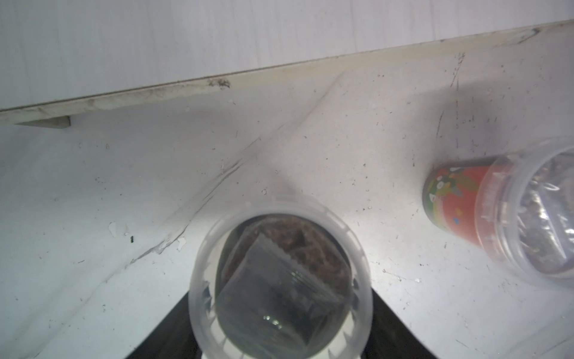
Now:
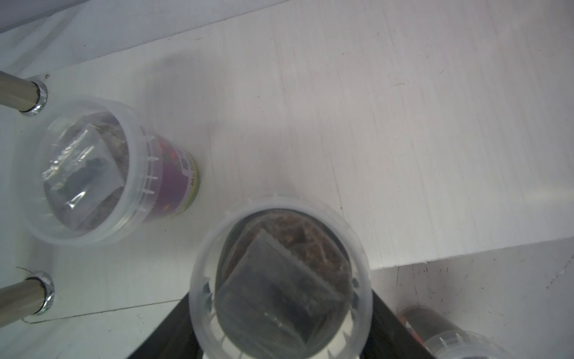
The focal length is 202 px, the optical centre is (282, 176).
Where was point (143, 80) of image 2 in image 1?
out of view
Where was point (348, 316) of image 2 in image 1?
moved
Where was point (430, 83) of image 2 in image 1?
out of view
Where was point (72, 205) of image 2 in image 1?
out of view
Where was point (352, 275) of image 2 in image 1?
moved
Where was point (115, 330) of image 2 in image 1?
[64, 199]
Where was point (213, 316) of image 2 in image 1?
moved
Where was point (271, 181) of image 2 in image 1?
out of view
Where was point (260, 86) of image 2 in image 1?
out of view
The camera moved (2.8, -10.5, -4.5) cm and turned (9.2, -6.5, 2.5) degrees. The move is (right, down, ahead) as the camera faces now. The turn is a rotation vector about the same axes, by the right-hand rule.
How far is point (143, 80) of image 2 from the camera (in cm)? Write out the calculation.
Same point in image 1: out of view, so can't triangulate
Depth ~ 17.0 cm
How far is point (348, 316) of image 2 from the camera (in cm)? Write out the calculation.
Same point in image 1: it moved, so can't triangulate
Depth ~ 7.8 cm
